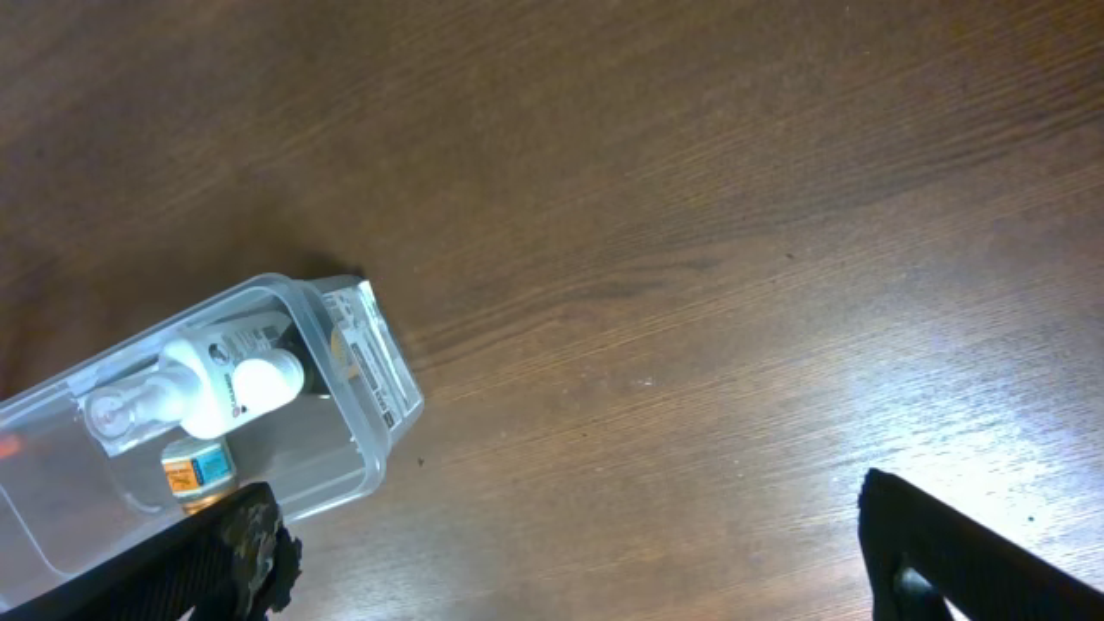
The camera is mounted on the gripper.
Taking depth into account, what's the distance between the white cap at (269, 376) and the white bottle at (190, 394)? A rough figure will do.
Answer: Best guess: 2in.
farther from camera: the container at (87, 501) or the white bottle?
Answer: I'd go with the container.
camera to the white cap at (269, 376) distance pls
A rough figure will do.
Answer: Estimated at 11in.
